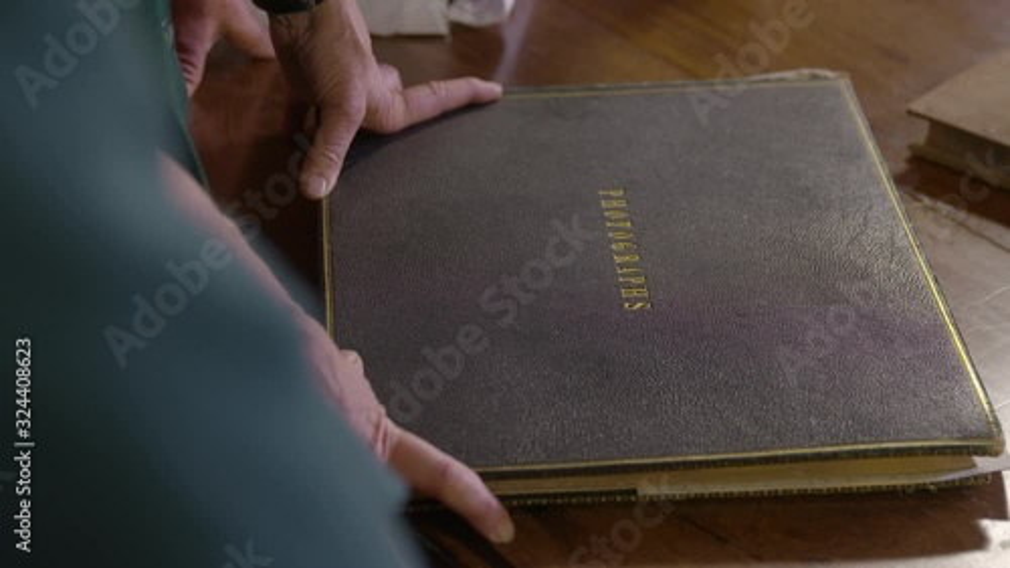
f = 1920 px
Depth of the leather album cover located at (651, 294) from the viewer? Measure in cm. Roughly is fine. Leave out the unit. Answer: 109
